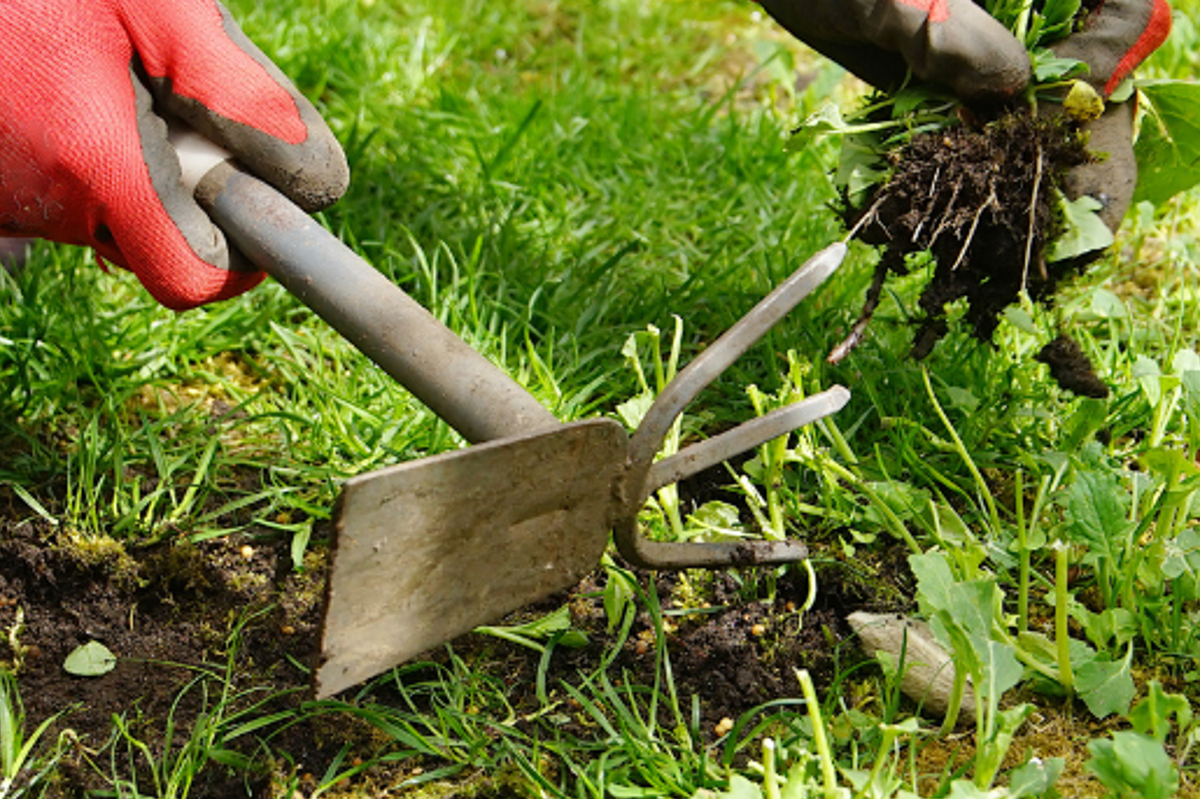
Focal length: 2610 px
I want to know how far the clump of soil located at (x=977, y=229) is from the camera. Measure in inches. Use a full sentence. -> Seen from the camera, the clump of soil located at (x=977, y=229) lies at a depth of 35.7 in.
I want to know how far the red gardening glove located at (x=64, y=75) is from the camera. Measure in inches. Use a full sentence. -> Seen from the camera, the red gardening glove located at (x=64, y=75) lies at a depth of 33.1 in.
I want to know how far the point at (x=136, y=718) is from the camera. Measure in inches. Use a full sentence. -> Seen from the camera, the point at (x=136, y=718) lies at a depth of 33.6 in.
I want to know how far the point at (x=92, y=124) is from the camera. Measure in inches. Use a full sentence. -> Seen from the camera, the point at (x=92, y=124) lies at a depth of 33.0 in.
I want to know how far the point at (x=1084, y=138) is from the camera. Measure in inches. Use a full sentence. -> Seen from the camera, the point at (x=1084, y=138) lies at a depth of 36.4 in.
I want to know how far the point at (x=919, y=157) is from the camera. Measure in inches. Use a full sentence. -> Seen from the camera, the point at (x=919, y=157) lies at a depth of 35.7 in.
